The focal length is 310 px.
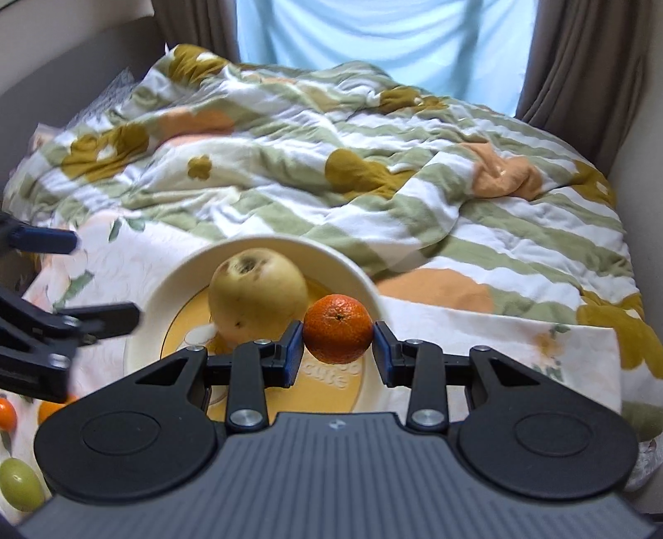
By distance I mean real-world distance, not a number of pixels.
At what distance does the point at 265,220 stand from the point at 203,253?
30.6 centimetres

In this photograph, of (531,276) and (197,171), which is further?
(197,171)

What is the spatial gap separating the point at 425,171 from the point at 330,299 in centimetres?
48.5

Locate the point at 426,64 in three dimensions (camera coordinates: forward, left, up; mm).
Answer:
(1029, -366, 774)

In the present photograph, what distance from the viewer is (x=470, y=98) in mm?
1067

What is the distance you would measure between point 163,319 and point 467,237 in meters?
0.503

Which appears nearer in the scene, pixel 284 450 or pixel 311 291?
pixel 284 450

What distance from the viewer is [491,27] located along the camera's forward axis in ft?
2.657

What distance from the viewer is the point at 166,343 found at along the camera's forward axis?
0.209 metres

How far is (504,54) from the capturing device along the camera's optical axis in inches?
34.35

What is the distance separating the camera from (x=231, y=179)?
61.0 cm

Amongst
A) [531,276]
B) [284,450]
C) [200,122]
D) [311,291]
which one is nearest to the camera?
[284,450]

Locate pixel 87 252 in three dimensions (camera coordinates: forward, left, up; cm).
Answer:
(27.9, 29.4, 0.5)

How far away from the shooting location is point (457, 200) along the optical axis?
1.831ft

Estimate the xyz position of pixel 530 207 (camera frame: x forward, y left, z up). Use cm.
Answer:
(57.5, -42.8, 10.9)

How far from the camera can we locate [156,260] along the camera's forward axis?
10.68 inches

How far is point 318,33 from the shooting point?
107.3 centimetres

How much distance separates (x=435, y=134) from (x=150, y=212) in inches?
27.82

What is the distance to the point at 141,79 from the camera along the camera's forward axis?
104.3cm

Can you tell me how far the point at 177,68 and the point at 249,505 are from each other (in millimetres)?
1117

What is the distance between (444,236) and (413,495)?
514mm

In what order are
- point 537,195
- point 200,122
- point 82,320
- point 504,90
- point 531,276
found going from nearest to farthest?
1. point 82,320
2. point 531,276
3. point 537,195
4. point 200,122
5. point 504,90

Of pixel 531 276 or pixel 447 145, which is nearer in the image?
pixel 531 276
